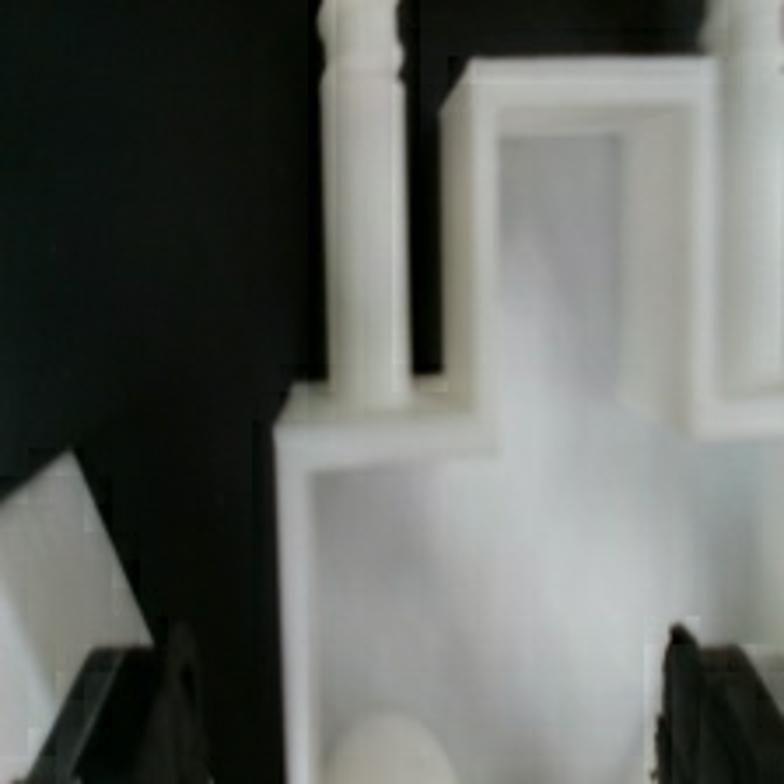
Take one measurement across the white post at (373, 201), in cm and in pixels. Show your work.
Actual span ~ 1.4 cm
Endpoints: (323, 203), (404, 201)
Span in the image = sqrt((404 - 323)**2 + (203 - 201)**2) = 81 px
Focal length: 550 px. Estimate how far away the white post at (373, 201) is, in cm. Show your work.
Depth = focal length * actual span / span in the image = 550 * 1.4 / 81 = 9.5 cm
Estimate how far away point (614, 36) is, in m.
0.112
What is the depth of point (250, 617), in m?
0.115
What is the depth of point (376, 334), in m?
0.094
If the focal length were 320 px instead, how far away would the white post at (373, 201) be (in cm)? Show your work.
Depth = focal length * actual span / span in the image = 320 * 1.4 / 81 = 5.5 cm
